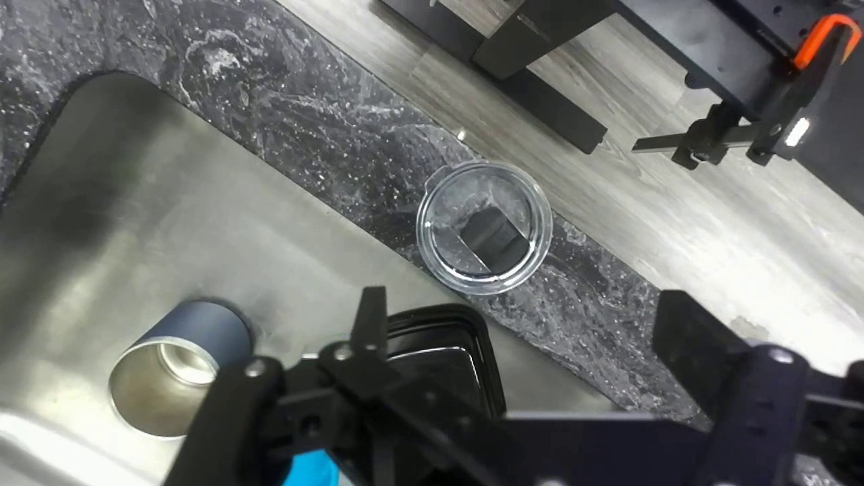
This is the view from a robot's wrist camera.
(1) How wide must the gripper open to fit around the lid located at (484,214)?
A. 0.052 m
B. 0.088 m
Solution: B.
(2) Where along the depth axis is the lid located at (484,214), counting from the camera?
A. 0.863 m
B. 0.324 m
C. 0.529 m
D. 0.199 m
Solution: B.
